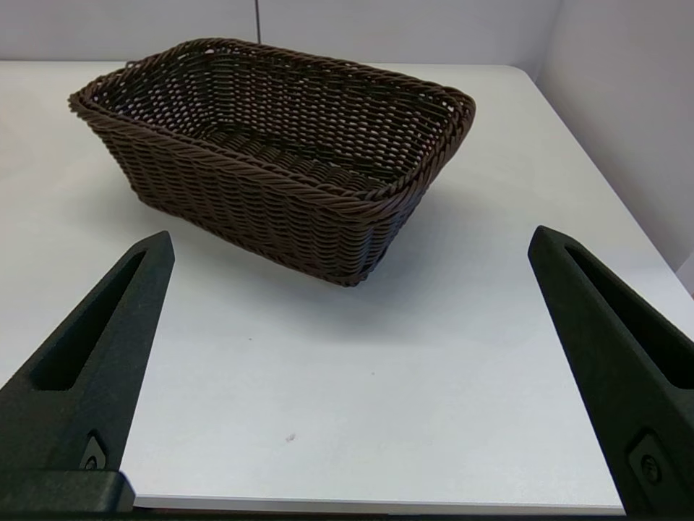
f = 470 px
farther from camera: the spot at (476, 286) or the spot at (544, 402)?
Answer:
The spot at (476, 286).
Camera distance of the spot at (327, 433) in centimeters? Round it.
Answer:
Around 26cm.
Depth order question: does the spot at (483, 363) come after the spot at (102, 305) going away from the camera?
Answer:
Yep.
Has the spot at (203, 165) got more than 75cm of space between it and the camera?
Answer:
Nope.
